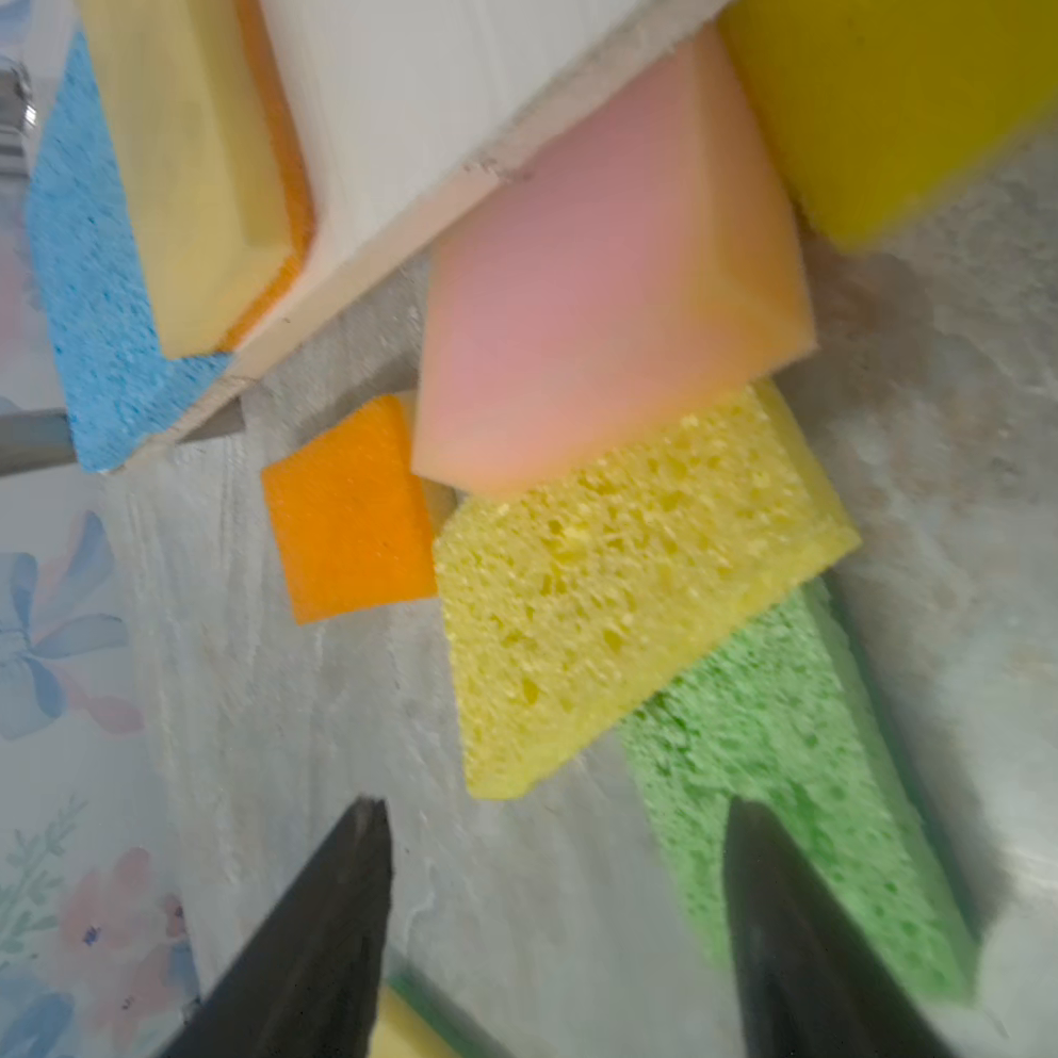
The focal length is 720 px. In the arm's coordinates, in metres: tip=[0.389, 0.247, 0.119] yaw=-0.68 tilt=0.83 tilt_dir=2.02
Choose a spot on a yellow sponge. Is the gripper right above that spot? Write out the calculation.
Yellow sponge: at (605, 576)
Going straight down, the gripper lands at: (820, 640)
Error right in the picture: about -0.040 m
Error up in the picture: about 0.010 m
Picture right, in the arm's axes = (cos(yaw), sin(yaw)) = (cos(-0.68), sin(-0.68)) = (0.778, -0.629)
Picture up, in the arm's axes = (-sin(yaw), cos(yaw)) = (0.629, 0.778)
Move = error right * picture right + error up * picture up = -0.040 * (0.778, -0.629) + 0.010 * (0.629, 0.778) = (-0.025, 0.033) m
New position = tip + move = (0.389, 0.247) + (-0.025, 0.033) = (0.364, 0.280) m
Distance to move = sqrt((-0.025)^2 + 0.033^2) = 0.041 m
Lined up (within 0.02 m)? 0.041 >= 0.02, so no
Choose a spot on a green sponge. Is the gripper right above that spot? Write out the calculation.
Green sponge: at (762, 728)
Going straight down, the gripper lands at: (820, 640)
Error right in the picture: about -0.015 m
Error up in the picture: about -0.026 m
Picture right, in the arm's axes = (cos(yaw), sin(yaw)) = (cos(-0.68), sin(-0.68)) = (0.778, -0.629)
Picture up, in the arm's axes = (-sin(yaw), cos(yaw)) = (0.629, 0.778)
Move = error right * picture right + error up * picture up = -0.015 * (0.778, -0.629) + (-0.026) * (0.629, 0.778) = (-0.028, -0.011) m
New position = tip + move = (0.389, 0.247) + (-0.028, -0.011) = (0.361, 0.236) m
Distance to move = sqrt((-0.028)^2 + (-0.011)^2) = 0.030 m
Lined up (within 0.02 m)? 0.030 >= 0.02, so no
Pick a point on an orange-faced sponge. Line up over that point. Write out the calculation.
Orange-faced sponge: at (357, 519)
Going straight down, the gripper lands at: (820, 640)
Error right in the picture: about -0.184 m
Error up in the picture: about -0.008 m, after correcting for the viewing angle (in raw pixels, the point is above the landing spot)
Picture right, in the arm's axes = (cos(yaw), sin(yaw)) = (cos(-0.68), sin(-0.68)) = (0.778, -0.629)
Picture up, in the arm's axes = (-sin(yaw), cos(yaw)) = (0.629, 0.778)
Move = error right * picture right + error up * picture up = -0.184 * (0.778, -0.629) + (-0.008) * (0.629, 0.778) = (-0.148, 0.110) m
New position = tip + move = (0.389, 0.247) + (-0.148, 0.110) = (0.241, 0.357) m
Distance to move = sqrt((-0.148)^2 + 0.110^2) = 0.184 m
Lined up to begin with (within 0.02 m)? 0.184 >= 0.02, so no
